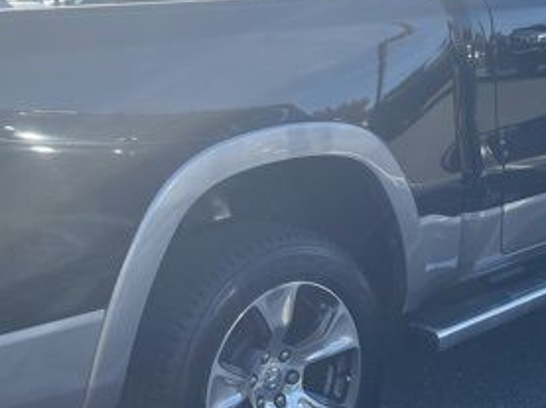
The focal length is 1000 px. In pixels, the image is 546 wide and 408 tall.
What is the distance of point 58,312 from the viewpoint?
2369mm

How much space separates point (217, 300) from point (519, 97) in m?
1.36

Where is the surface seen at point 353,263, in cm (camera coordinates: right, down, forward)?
(24, 18, 305)

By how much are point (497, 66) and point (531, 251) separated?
760mm

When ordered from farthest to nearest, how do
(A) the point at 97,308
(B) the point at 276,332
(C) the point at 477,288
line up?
(C) the point at 477,288 > (B) the point at 276,332 > (A) the point at 97,308

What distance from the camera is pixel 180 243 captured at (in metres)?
2.77

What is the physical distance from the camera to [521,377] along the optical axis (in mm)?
4002

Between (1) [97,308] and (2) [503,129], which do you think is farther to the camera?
(2) [503,129]

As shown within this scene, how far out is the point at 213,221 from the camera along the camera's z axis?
114 inches

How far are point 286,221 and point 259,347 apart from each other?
445mm

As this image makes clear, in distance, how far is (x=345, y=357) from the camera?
3083 millimetres

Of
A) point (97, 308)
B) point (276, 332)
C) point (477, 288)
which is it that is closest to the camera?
point (97, 308)

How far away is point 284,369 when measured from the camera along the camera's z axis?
2954mm

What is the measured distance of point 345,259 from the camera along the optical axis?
300 centimetres

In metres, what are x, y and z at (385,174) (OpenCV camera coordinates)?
(0.34, -0.09, 3.04)

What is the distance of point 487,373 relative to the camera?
13.3ft

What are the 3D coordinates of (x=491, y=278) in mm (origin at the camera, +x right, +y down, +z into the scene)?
(784, 268, 3621)

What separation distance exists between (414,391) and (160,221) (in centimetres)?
179

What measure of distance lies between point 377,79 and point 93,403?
1.25 m

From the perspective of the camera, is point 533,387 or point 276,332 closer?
point 276,332

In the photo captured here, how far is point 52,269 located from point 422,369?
219 centimetres

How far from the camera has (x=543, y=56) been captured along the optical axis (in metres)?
3.46

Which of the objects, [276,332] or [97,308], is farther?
[276,332]
